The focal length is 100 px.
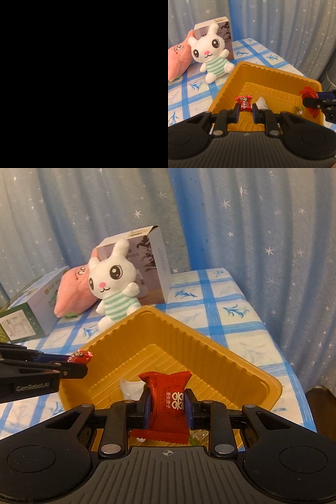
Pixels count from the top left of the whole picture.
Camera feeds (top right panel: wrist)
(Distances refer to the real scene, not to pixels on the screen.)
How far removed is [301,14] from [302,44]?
11.73 inches

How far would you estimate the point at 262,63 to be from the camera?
0.40 metres

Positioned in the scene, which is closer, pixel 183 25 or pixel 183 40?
pixel 183 25

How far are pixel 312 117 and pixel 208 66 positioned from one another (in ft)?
1.17

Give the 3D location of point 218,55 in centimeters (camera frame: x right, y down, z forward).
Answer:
(-10.8, -9.4, 28.9)

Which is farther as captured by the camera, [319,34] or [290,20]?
[319,34]

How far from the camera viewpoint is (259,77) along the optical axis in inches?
11.93

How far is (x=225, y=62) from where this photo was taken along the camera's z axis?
313 millimetres

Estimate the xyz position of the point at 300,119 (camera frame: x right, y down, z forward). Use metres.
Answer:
(0.045, 0.033, 0.077)

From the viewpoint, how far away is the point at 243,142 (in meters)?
0.05

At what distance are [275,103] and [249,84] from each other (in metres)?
0.11

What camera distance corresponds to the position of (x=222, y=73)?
32.4cm

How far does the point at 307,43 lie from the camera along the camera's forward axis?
0.74m

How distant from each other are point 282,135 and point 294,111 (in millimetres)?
230

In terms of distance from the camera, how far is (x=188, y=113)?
0.806 feet

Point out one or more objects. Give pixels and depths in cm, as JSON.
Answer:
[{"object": "tray", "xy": [228, 85], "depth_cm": 24.2}, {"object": "box", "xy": [221, 28], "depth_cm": 29.9}, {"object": "white wrapper", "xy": [262, 103], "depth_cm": 25.5}, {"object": "small candy", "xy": [244, 103], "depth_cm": 15.2}, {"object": "plush rabbit", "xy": [211, 51], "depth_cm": 26.9}, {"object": "table", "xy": [188, 98], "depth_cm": 28.2}]

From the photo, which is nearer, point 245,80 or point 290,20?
point 245,80

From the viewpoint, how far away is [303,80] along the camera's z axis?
25.8cm
